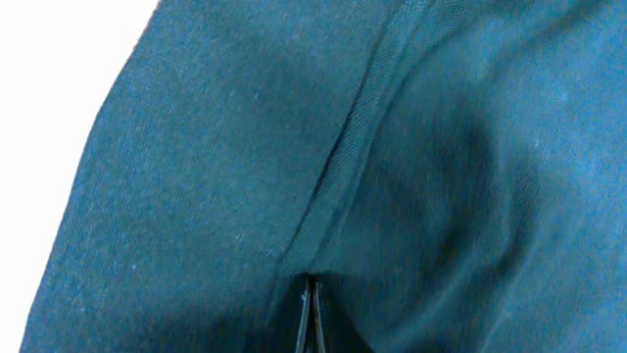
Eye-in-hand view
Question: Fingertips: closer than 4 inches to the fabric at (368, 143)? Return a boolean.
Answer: True

